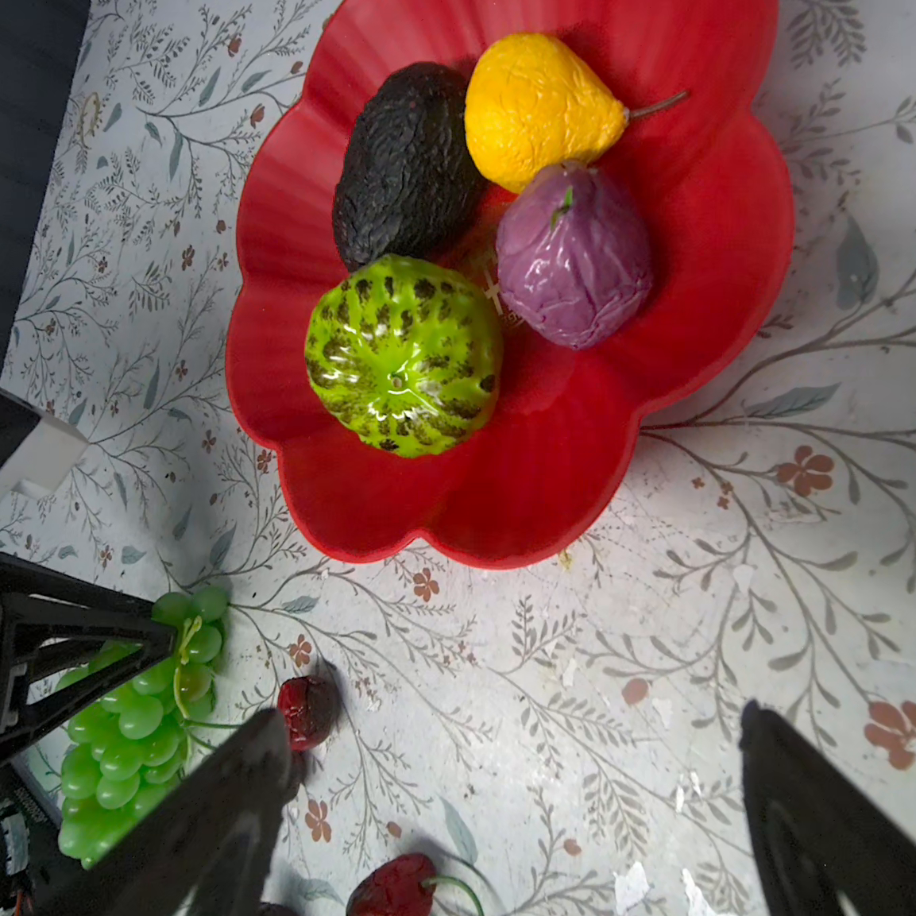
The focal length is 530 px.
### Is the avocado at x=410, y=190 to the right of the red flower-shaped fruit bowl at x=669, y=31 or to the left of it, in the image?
left

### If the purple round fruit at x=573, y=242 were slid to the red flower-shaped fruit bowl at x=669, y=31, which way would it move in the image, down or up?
up

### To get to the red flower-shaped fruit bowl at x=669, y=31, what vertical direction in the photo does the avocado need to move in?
up

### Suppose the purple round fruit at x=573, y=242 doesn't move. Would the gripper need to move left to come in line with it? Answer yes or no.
No.

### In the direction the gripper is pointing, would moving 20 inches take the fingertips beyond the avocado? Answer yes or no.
Yes.

